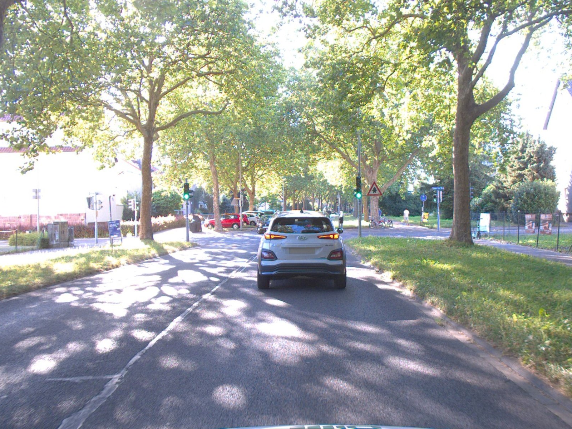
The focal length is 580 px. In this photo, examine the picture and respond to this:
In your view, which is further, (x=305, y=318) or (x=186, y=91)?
(x=186, y=91)

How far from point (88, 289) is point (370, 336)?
24.8 ft

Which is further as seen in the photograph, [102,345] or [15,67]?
[15,67]

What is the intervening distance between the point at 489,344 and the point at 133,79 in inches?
860

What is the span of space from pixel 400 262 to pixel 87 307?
8474 millimetres

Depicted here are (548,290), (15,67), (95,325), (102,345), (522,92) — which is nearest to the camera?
(102,345)

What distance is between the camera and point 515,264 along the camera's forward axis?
1399cm

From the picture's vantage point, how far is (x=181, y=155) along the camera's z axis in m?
48.5

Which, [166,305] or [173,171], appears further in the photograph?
[173,171]

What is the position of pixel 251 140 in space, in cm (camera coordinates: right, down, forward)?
(-290, -589, 4819)

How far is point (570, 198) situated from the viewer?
57351mm

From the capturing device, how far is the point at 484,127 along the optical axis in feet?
87.4

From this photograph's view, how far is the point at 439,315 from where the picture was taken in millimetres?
8639

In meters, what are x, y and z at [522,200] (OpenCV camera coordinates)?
(20.74, -1.17, 49.98)

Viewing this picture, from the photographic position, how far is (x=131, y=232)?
49671 millimetres

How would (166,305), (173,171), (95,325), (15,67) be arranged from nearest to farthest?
(95,325) < (166,305) < (15,67) < (173,171)

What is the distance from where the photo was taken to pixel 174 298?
10794mm

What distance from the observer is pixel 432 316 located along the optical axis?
8.64 metres

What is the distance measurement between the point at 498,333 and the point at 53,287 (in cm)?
977

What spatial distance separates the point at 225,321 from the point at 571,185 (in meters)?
57.1

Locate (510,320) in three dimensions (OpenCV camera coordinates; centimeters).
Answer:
(265, 120, 673)

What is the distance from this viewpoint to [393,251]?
1955 cm

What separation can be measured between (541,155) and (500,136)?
30418 millimetres
